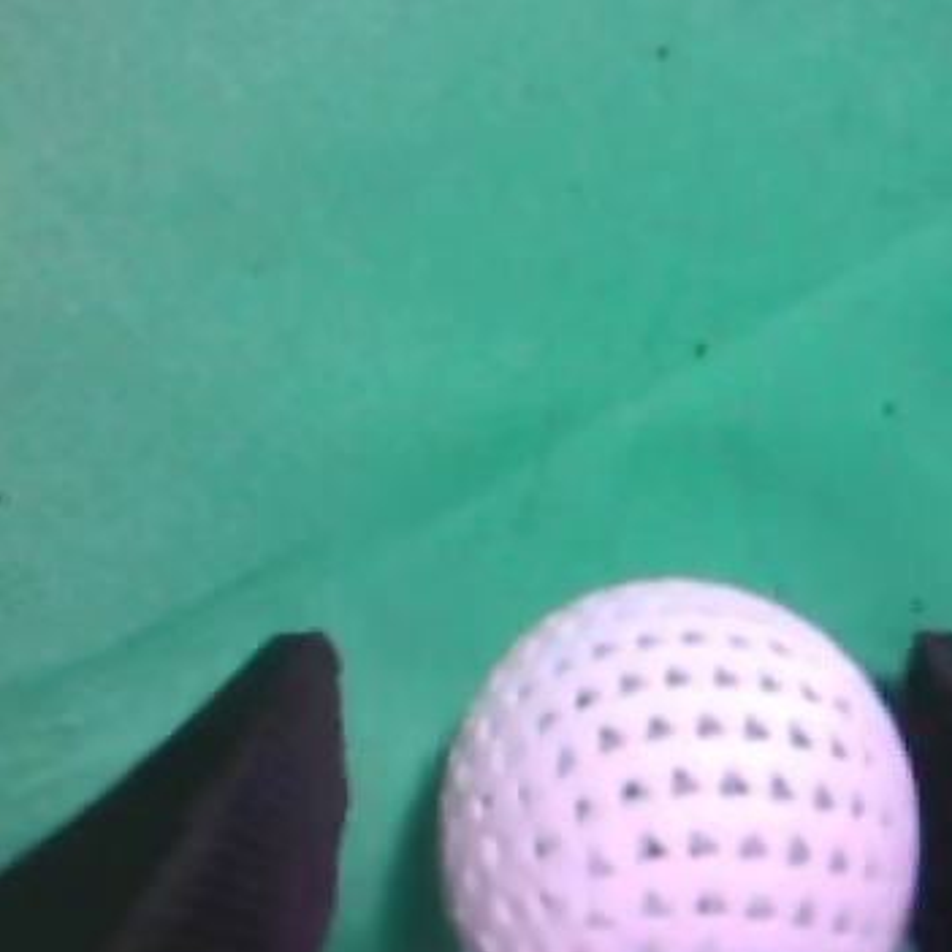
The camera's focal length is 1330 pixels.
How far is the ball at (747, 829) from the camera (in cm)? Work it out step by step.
Physical span ≈ 3.8 cm
Edges: (440, 829), (918, 829)
Span in pixels = 918 - 440 = 478 px
Depth = focal length × physical span / span in pixels = 1330 × 3.8 / 478 = 10.6 cm
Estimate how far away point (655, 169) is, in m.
0.134
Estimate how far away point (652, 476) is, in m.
0.139
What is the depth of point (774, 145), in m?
0.134
